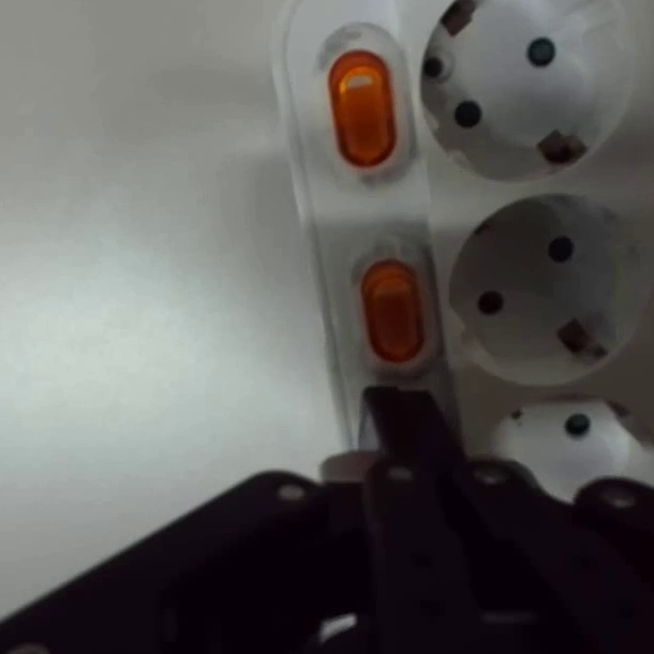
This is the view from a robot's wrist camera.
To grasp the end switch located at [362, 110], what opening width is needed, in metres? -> 0.012 metres.
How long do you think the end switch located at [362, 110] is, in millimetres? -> 23 millimetres.
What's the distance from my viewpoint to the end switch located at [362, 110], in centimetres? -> 15.6 centimetres.
